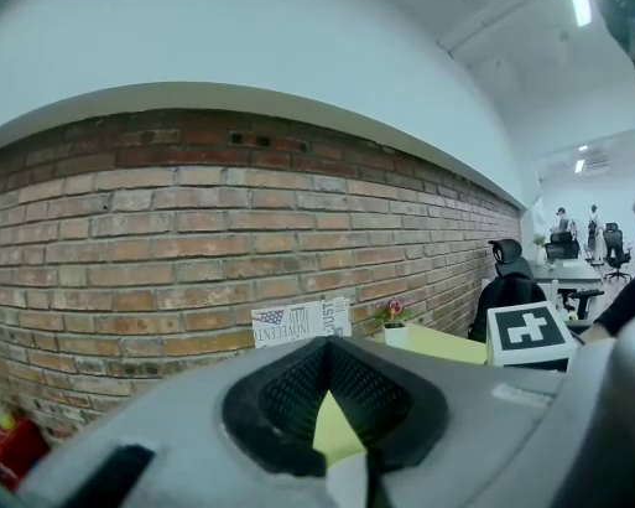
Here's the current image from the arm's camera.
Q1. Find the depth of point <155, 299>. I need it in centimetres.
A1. about 35.2 cm

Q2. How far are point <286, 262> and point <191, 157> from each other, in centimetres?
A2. about 37.0 cm

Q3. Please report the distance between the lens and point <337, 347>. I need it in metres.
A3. about 0.097 m

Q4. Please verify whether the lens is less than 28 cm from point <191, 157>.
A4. no

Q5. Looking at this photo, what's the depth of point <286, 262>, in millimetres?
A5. about 488 mm

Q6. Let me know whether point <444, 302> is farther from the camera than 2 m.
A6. no

